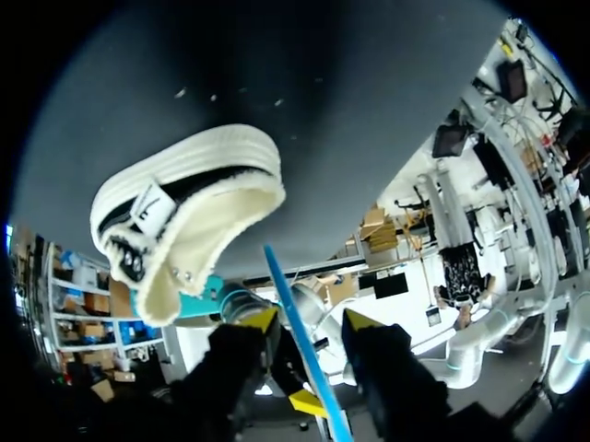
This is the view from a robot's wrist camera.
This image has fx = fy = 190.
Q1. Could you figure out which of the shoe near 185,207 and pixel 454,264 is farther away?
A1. Pixel 454,264

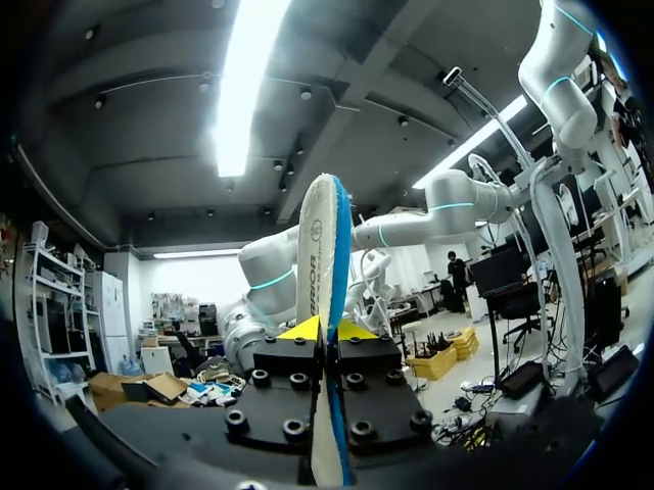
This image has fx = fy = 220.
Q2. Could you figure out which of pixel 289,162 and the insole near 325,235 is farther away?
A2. Pixel 289,162

